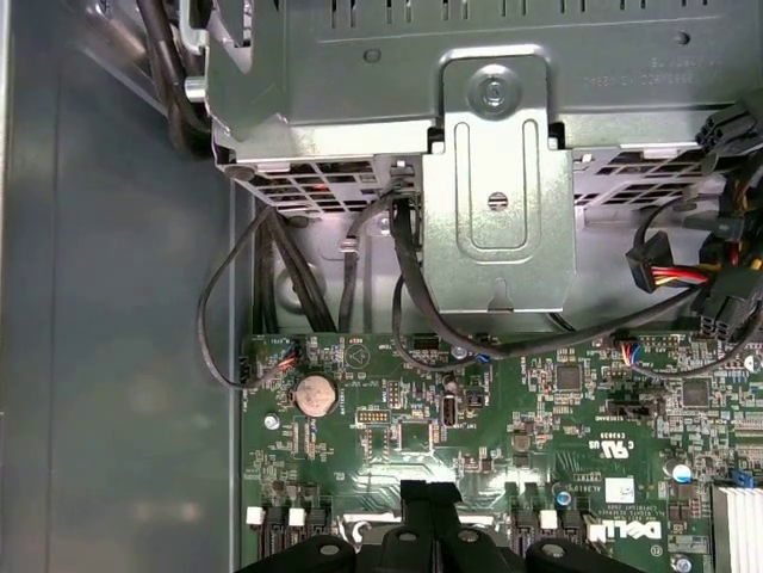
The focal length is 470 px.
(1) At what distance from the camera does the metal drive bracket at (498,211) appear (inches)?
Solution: 6.0
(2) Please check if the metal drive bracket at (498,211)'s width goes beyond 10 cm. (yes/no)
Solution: No
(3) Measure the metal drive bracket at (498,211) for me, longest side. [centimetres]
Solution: 8.3
